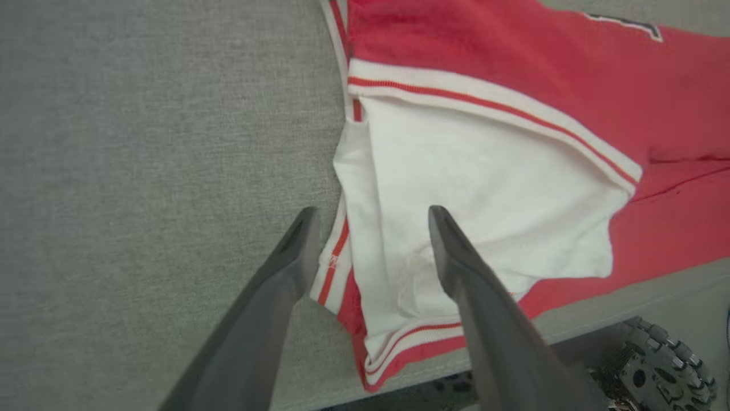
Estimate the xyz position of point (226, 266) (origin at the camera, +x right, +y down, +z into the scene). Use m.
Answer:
(-0.064, 0.034, 0.128)

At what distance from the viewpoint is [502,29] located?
0.14 metres

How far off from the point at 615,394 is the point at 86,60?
0.69 metres

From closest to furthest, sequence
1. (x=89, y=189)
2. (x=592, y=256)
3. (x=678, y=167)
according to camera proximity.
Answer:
(x=89, y=189)
(x=592, y=256)
(x=678, y=167)

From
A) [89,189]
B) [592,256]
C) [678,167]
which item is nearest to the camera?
[89,189]

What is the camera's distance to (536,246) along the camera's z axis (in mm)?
137

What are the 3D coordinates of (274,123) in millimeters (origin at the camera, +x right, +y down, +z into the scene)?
(-43, -34, 133)

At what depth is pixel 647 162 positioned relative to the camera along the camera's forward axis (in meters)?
0.16

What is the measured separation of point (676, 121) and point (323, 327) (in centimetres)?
24.8

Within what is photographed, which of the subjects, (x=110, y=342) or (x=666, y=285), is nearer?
(x=110, y=342)

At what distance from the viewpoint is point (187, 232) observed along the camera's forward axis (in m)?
0.12

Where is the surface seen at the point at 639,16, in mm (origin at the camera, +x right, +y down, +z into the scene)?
(181, -118, 173)

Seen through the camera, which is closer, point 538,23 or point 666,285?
point 538,23

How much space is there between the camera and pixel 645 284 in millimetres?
176

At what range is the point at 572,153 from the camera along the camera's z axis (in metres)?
0.14

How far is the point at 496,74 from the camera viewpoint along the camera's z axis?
0.14 meters

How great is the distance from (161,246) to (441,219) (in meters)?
0.12

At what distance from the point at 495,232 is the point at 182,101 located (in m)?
0.16

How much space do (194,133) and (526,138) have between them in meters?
0.16

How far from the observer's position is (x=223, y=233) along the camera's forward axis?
0.419 ft

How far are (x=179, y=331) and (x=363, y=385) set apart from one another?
3.58 inches

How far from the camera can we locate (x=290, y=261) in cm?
7.9
